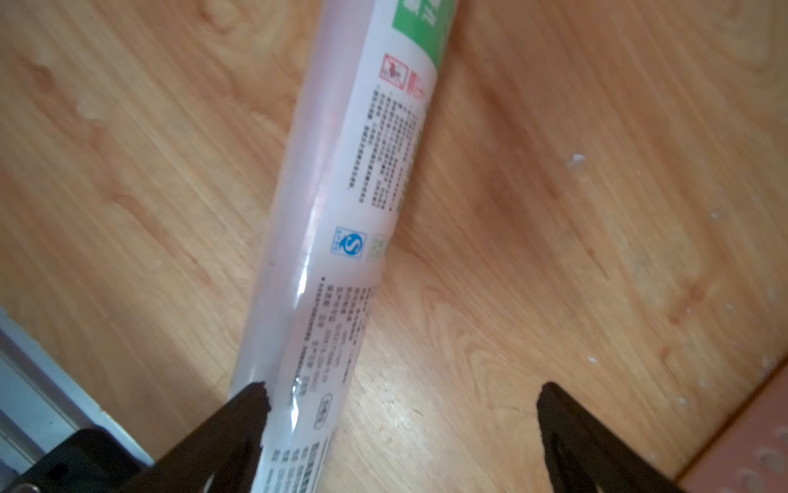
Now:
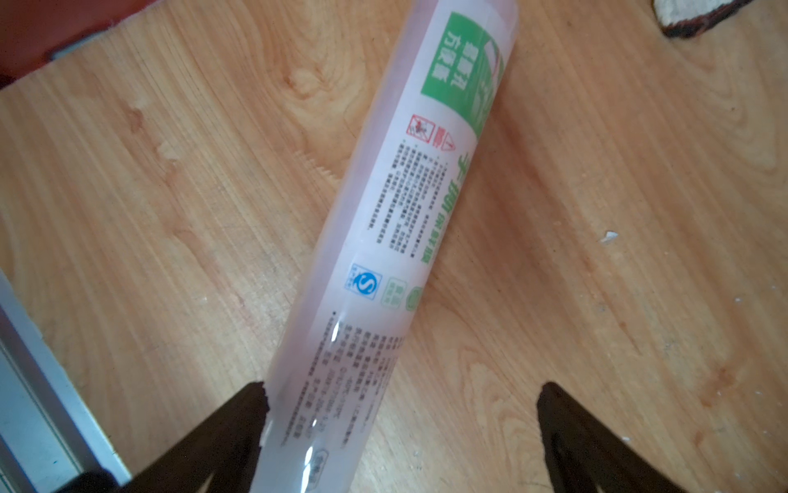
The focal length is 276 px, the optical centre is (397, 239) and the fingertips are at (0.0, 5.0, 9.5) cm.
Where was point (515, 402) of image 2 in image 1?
[481, 335]
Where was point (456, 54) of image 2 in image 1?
out of view
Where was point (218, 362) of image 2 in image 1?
[183, 322]
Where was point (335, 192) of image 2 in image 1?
[280, 142]
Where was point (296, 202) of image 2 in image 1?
[234, 154]
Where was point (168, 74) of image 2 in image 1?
[68, 20]
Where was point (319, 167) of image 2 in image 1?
[253, 113]
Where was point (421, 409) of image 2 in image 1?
[388, 349]
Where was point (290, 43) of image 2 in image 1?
out of view
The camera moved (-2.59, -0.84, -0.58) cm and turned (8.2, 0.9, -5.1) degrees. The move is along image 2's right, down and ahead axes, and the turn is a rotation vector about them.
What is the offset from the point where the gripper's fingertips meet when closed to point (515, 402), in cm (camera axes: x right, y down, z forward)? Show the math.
Match in image 1: (481, 335)
Lens distortion: small
Corrected for the turn = (481, 335) rotated by (-8.2, -0.9, 5.1) degrees = (470, 389)
Shift in x = 470 − 515 = -45 px
Pixels from centre = 470 − 397 = 73 px
Depth = (focal length × move right − pixels from centre × move ahead) / shift = (276 × (-2.59) − 73 × (-0.58)) / (-45) = (-714.84 − (-42.34)) / (-45) = -672.5 / (-45) = 14.9 cm
Right of the camera ≈ 6.4 cm
Down from the camera ≈ 8.2 cm
From the fingertips = (right, down, depth) − fingertips = (6.4, 8.2, 14.9) − (0.0, 5.0, 9.5) = (6.4, 3.2, 5.4) cm
Between the fingers? no
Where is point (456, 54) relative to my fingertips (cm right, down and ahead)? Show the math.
Match in image 1: out of view, so can't triangulate
Estimated depth ≈ 11.3 cm
Right of the camera ≈ 2.4 cm
Down from the camera ≈ -7.1 cm
From the fingertips = (right, down, depth) − fingertips = (2.4, -7.1, 11.3) − (0.0, 5.0, 9.5) = (2.4, -12.1, 1.8) cm
Between the fingers? no
